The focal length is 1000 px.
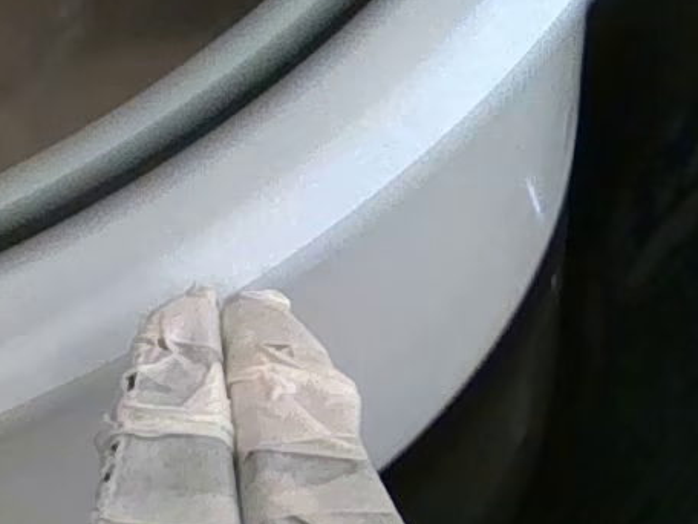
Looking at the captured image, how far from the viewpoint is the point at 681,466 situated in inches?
9.49

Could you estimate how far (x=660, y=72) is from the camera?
0.319m

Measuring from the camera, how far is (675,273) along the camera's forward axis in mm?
273

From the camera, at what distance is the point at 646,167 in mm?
297

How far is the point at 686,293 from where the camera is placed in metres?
0.269

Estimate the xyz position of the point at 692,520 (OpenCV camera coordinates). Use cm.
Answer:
(7.4, 5.7, 23.3)

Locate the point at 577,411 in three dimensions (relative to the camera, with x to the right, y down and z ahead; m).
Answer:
(0.053, 0.036, 0.252)

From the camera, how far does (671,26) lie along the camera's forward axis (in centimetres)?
32.9

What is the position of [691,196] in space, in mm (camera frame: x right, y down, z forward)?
(87, -16, 289)

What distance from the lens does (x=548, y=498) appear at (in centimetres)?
23.9

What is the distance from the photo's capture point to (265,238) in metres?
0.141

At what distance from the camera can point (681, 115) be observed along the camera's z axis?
1.008 ft
